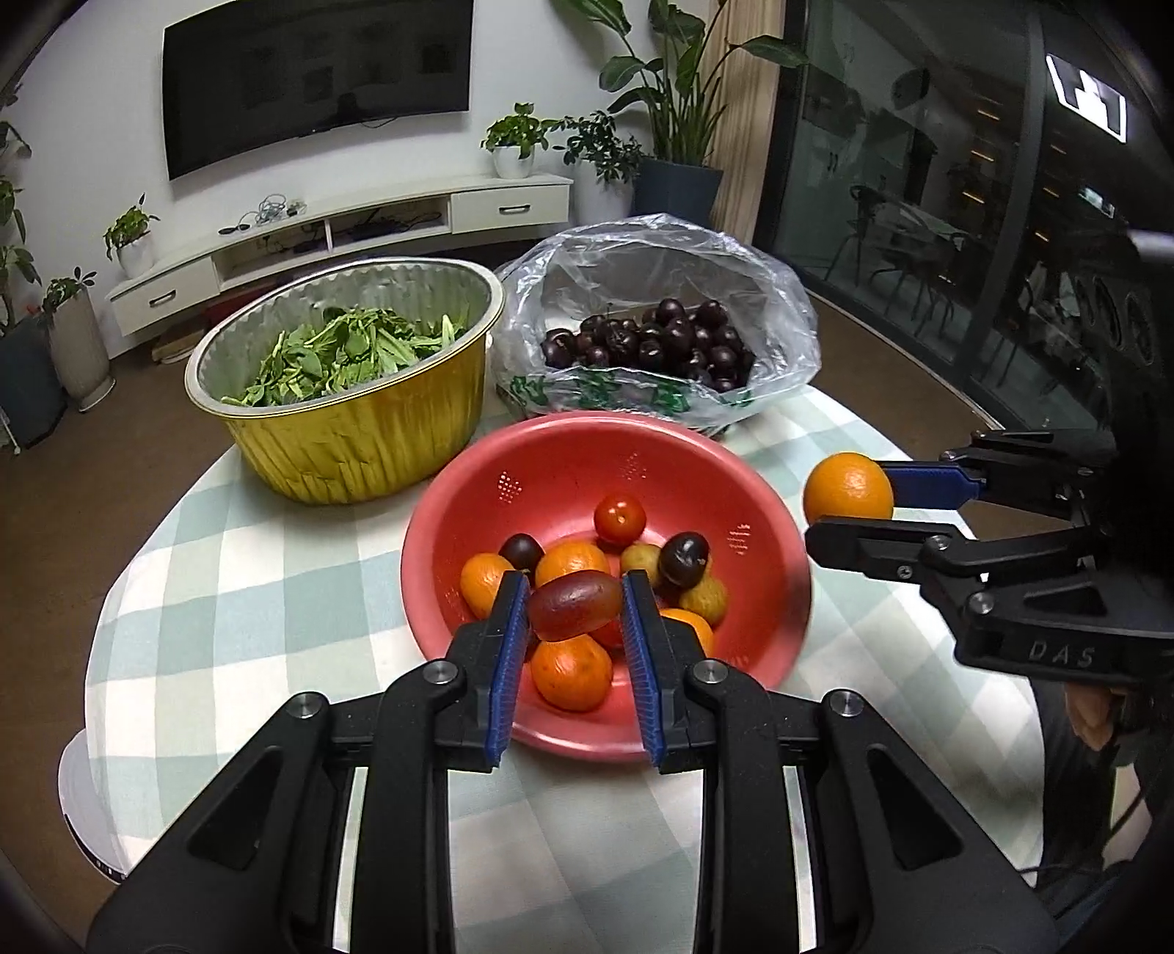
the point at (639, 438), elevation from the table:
51 mm
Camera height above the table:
225 mm
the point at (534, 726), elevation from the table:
57 mm
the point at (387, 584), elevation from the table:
0 mm
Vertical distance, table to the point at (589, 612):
119 mm
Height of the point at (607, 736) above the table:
57 mm
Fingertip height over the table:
109 mm
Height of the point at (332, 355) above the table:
58 mm
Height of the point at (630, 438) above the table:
50 mm
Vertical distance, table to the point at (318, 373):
55 mm
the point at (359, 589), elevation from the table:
0 mm
